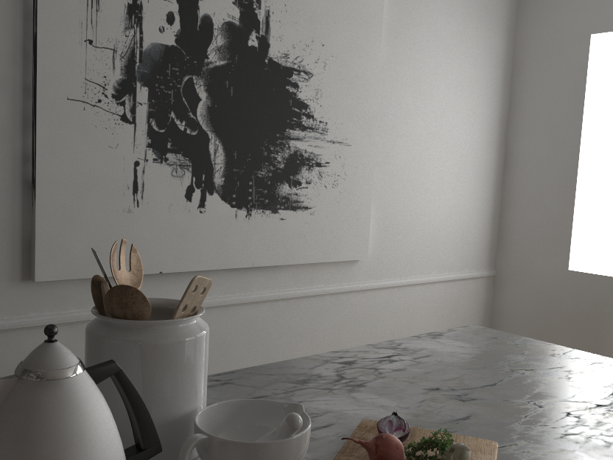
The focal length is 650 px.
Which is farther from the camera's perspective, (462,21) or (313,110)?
(462,21)

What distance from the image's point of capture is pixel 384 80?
3.13 metres

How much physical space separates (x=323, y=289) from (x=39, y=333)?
1267 millimetres

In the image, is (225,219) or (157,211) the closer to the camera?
(157,211)

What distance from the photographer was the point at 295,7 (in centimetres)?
268

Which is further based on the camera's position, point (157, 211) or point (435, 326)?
point (435, 326)

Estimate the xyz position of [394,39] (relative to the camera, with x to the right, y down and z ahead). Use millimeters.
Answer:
(421, -911, 3143)

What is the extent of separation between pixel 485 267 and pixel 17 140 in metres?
2.70

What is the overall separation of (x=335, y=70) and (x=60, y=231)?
53.9 inches

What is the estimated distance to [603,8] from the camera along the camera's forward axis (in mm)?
3411

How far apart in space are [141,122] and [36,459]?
5.80 feet

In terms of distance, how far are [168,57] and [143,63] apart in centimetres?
10

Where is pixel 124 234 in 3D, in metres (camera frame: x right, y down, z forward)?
(-0.64, 0.01, 2.29)

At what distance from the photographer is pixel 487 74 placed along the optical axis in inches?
144

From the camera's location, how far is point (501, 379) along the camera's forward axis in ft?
4.55

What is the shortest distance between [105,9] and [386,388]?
5.20 ft

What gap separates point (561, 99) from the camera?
3589mm

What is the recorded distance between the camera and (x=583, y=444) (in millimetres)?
1054

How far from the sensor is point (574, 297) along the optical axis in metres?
3.55

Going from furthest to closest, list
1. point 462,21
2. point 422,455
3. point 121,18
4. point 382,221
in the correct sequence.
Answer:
point 462,21
point 382,221
point 121,18
point 422,455

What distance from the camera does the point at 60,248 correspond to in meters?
2.15

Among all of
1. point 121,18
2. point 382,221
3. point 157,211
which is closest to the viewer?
point 121,18

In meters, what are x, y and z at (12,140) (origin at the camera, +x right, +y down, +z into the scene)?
(-0.92, -0.28, 2.06)
